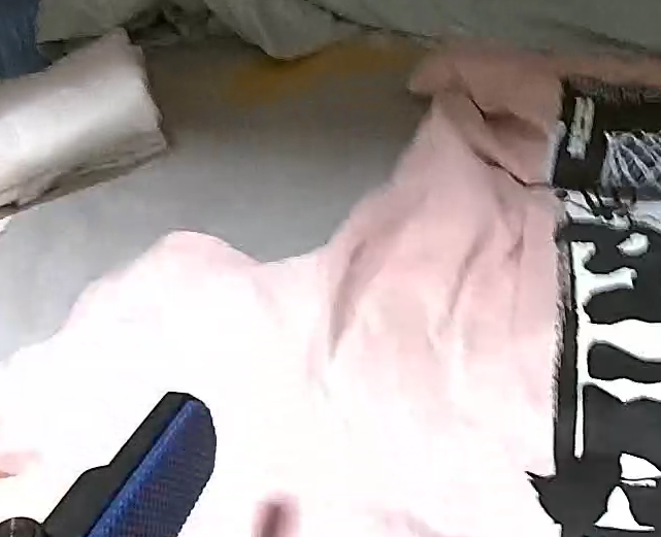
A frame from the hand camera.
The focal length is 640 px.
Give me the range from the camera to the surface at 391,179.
about 0.274 metres
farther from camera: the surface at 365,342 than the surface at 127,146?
no
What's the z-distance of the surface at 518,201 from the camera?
about 0.258 metres
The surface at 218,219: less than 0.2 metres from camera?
no
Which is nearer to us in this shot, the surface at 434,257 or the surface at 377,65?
the surface at 434,257
